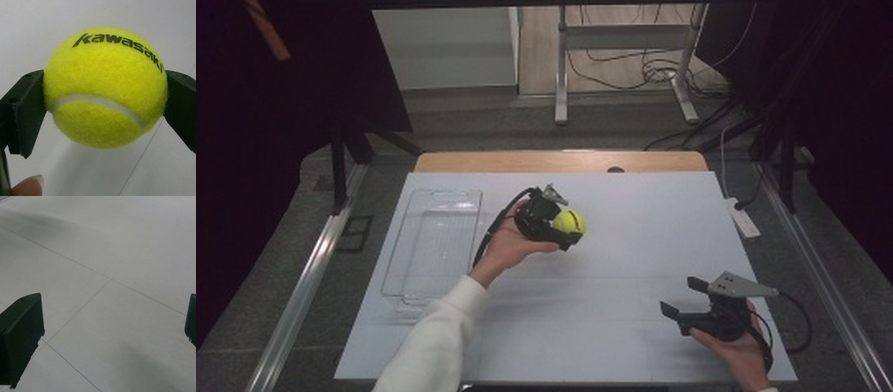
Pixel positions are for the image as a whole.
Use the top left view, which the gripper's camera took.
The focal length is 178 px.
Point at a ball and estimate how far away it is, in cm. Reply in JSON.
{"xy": [105, 88], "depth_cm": 8.2}
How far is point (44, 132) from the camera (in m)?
0.186
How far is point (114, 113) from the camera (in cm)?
8.5
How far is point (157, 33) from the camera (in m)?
0.246
